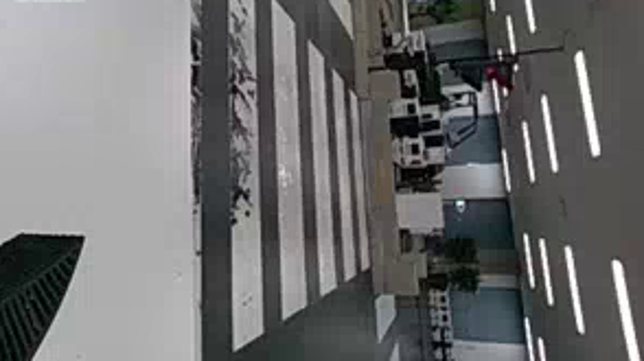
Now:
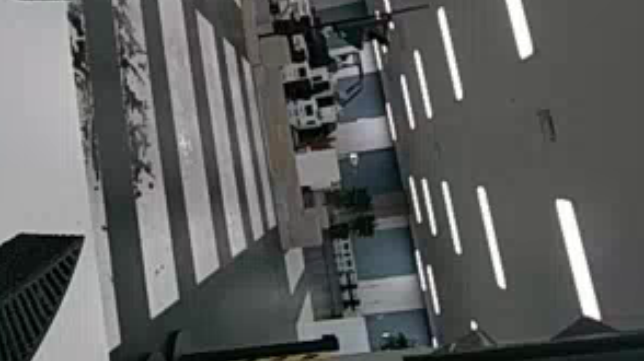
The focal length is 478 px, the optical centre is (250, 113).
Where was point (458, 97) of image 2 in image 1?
[595, 153]
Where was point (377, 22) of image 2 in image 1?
[499, 62]
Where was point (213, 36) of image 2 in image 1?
[323, 66]
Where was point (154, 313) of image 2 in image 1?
[237, 346]
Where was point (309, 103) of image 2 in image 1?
[416, 142]
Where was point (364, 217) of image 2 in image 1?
[466, 270]
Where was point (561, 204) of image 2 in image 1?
out of view
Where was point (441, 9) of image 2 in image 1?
[579, 53]
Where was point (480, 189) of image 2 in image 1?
[616, 264]
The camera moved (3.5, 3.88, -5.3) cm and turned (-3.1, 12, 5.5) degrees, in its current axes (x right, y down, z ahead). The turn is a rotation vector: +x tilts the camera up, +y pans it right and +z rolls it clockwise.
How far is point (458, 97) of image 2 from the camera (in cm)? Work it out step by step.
In image 1: (595, 153)
Lens distortion: small
With the camera's turn undone = (595, 153) rotated by (3.1, -12, -5.5) degrees = (462, 99)
Disparity in x = 462 - 458 = 4 px, too small to triangulate
Depth by eye ≈ 634.8 cm
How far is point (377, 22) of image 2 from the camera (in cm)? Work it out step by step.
In image 1: (499, 62)
Lens distortion: small
With the camera's turn undone = (499, 62) rotated by (3.1, -12, -5.5) degrees = (378, 23)
Disparity in x = 378 - 377 = 1 px, too small to triangulate
Depth by eye ≈ 654.0 cm
